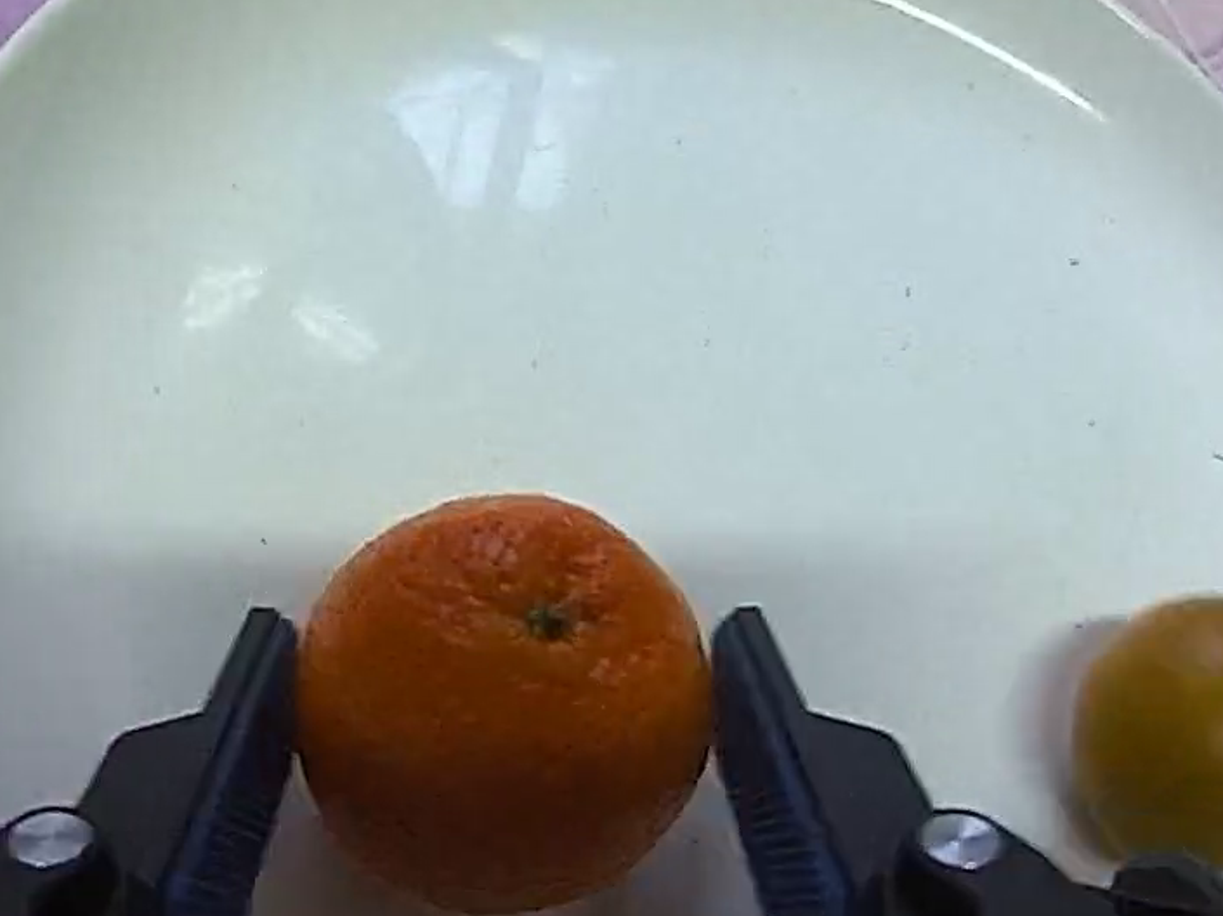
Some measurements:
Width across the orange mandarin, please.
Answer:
Roughly 4.1 centimeters.
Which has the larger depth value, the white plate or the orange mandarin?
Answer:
The white plate.
